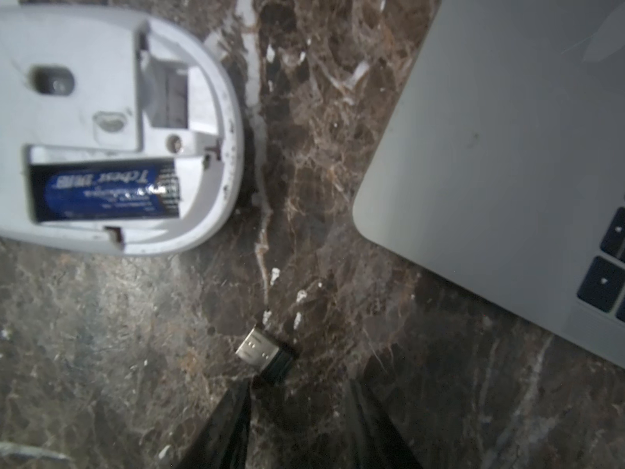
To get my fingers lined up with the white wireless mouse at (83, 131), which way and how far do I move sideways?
left: 5.4 centimetres
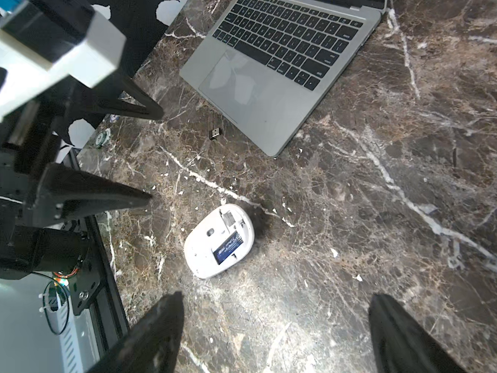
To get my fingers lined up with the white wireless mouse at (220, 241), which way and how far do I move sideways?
left: 5.9 centimetres
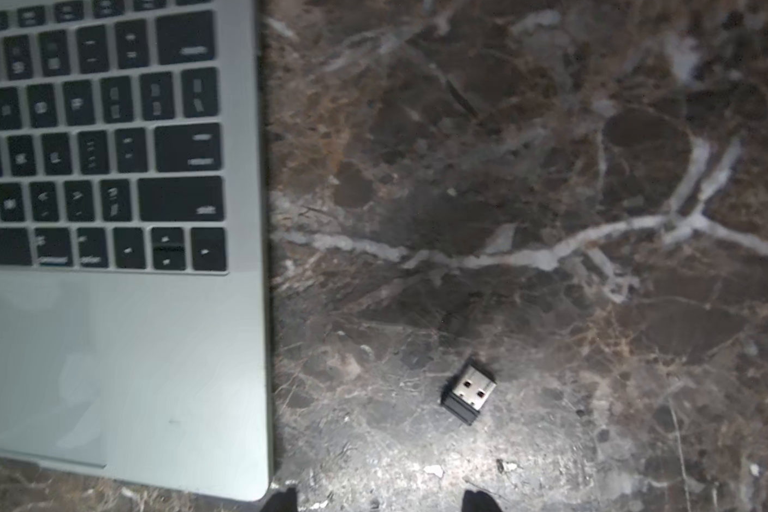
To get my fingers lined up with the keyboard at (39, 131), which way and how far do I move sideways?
left: 14.9 centimetres
